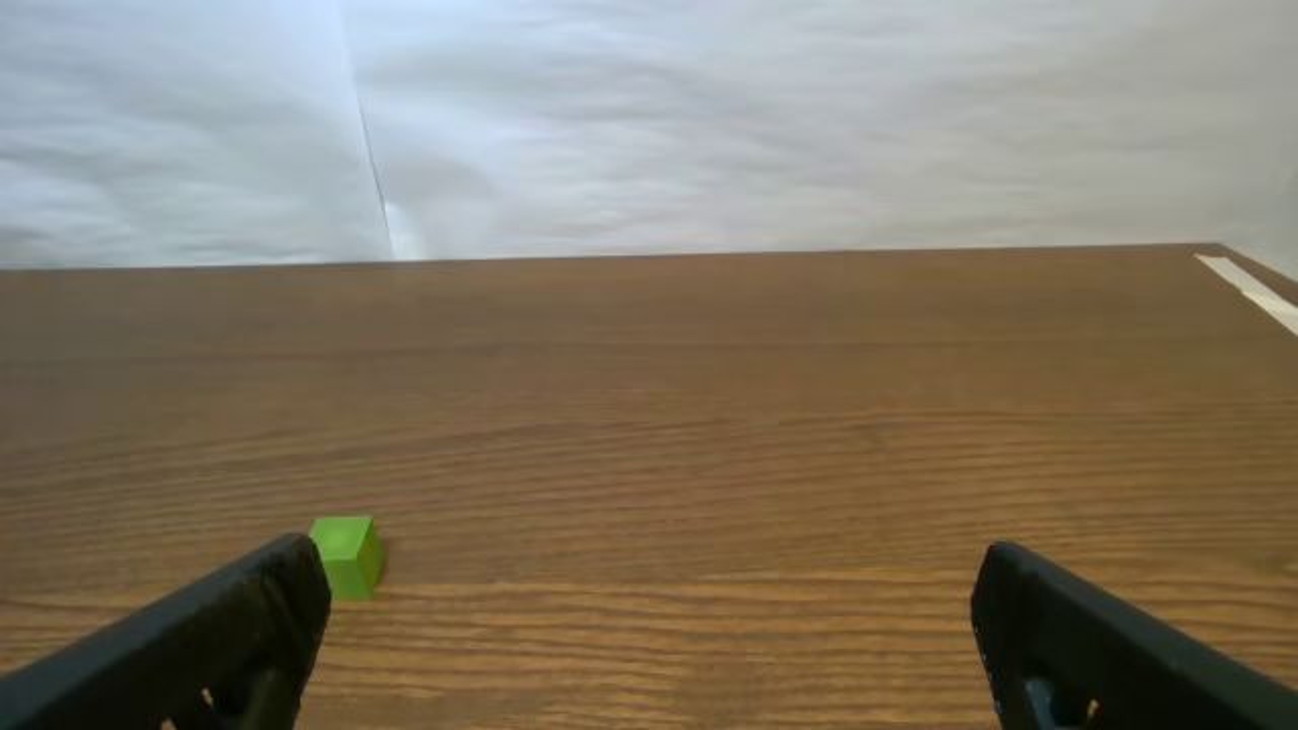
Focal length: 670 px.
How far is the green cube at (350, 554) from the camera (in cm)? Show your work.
Physical size ≈ 3.8 cm
Edges: (338, 518), (365, 597)
Size in pixels = sqrt((365 - 338)^2 + (597 - 518)^2) = 83 px
Distance = focal length * physical size / size in pixels = 670 * 3.8 / 83 = 30.7 cm
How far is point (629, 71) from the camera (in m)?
0.552
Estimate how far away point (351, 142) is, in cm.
57.8
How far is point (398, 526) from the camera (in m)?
0.343
